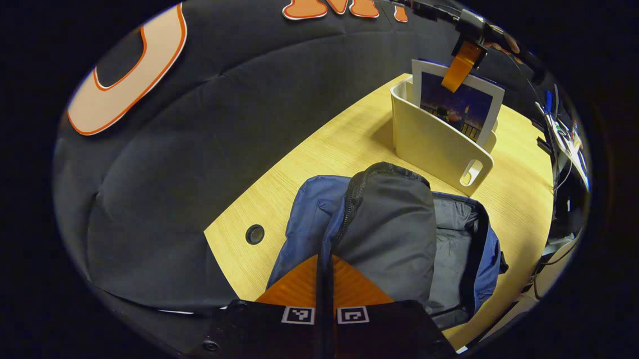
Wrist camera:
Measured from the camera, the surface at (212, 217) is 0.437 meters away.
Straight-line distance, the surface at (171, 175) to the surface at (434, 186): 0.566 meters.
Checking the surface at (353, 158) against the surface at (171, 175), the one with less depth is the surface at (171, 175).
